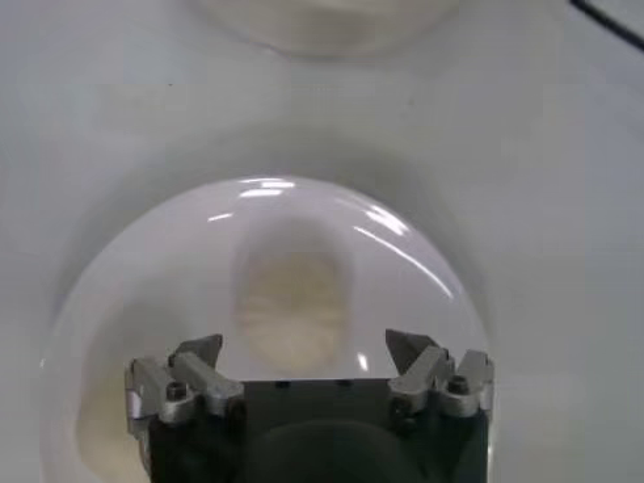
Compute the norm of the vector from the point at column 429, row 393 to the point at column 264, row 139.
[A] 37 cm [B] 23 cm
Answer:
[B] 23 cm
Is the gap between the camera and the point at column 331, row 139 smaller than 20 cm?
[A] No [B] Yes
Answer:
[A] No
The point at column 92, row 175 is less than 72 cm from camera, true?
[A] Yes [B] No
Answer:
[A] Yes
Can you estimate how far the point at column 521, row 305 is from the point at column 92, row 175?
[A] 63 cm [B] 10 cm [C] 34 cm [D] 18 cm
Answer:
[C] 34 cm
